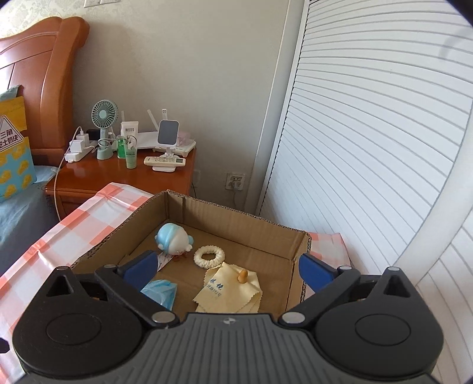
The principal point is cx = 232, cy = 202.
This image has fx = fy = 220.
Operator: Give the 3D coordinates of the toy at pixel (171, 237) relative to the camera origin, in centimeters, with the axis convention x right, y down, z forward.
Robot: (-8.1, 5.0, 30.3)
Operator: Locate the fan in 3D relative to the camera. Output x, y, z in centimeters, where the axes are x right, y down, z forward.
Robot: (-43.0, -30.1, 62.9)
Operator: where is the white scrunchie relative to the camera? answer as x, y, z in centimeters, using x right, y down, z forward.
Robot: (-1.5, 7.5, 32.7)
